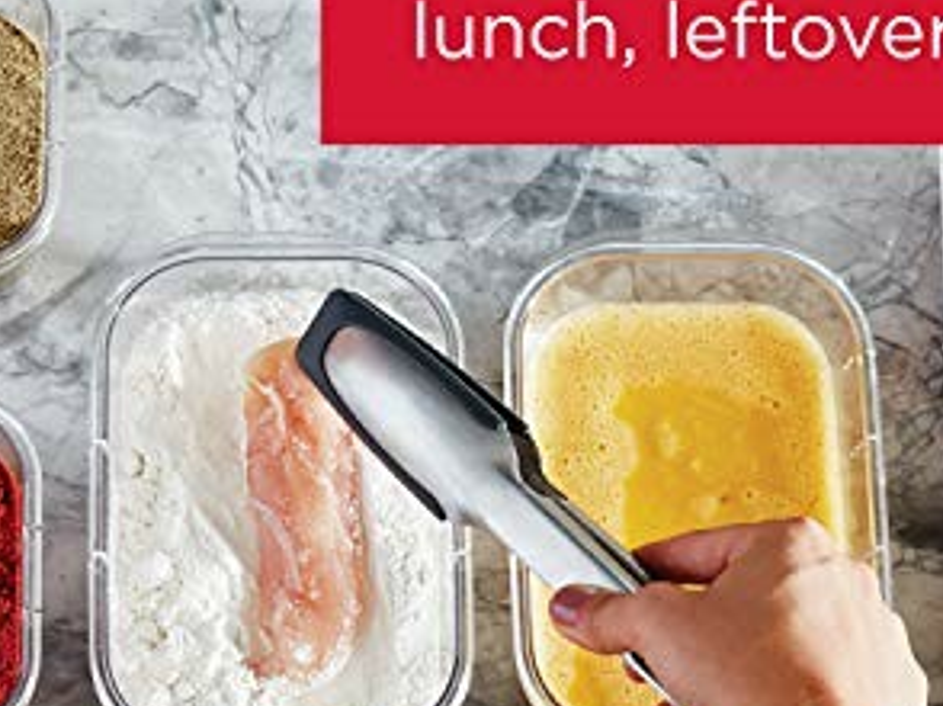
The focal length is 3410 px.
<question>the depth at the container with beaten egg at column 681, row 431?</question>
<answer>I'd estimate 4.2ft.</answer>
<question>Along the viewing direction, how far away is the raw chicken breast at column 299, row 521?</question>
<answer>It's 4.0ft away.</answer>
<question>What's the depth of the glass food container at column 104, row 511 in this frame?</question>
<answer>The depth is 4.0ft.</answer>
